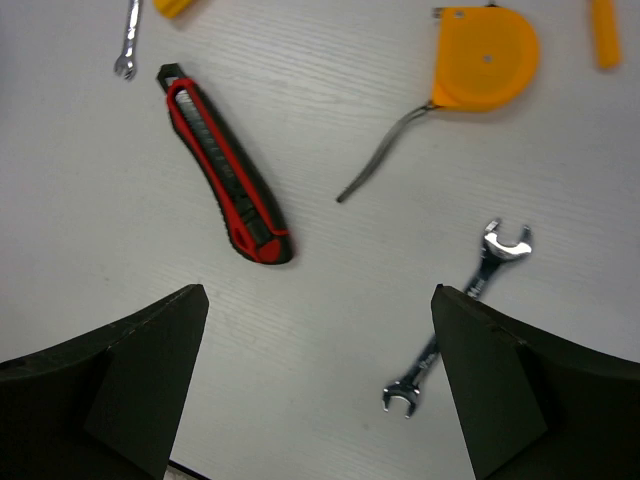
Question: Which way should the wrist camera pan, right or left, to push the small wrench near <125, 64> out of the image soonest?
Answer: right

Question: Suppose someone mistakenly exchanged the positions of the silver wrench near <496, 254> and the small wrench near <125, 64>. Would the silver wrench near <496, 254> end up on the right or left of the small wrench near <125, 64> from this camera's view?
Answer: left

